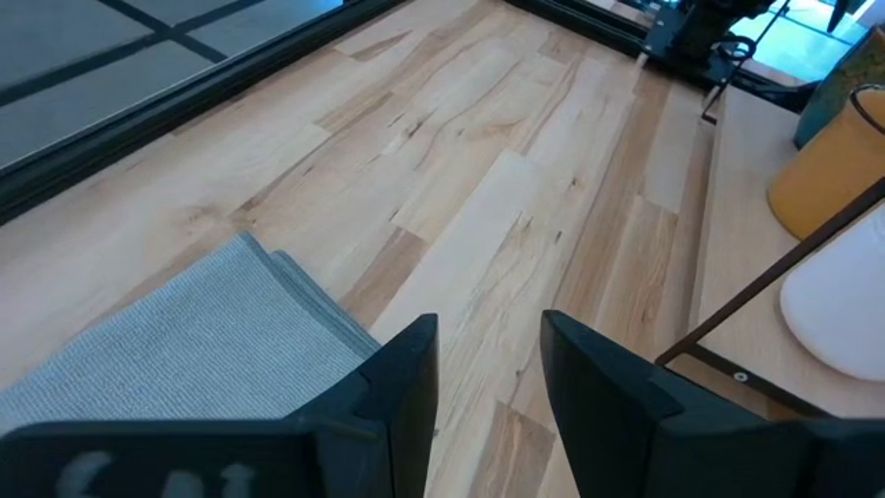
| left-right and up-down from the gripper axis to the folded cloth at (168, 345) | 16cm to the left, 7cm down |
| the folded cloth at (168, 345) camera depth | 23cm |
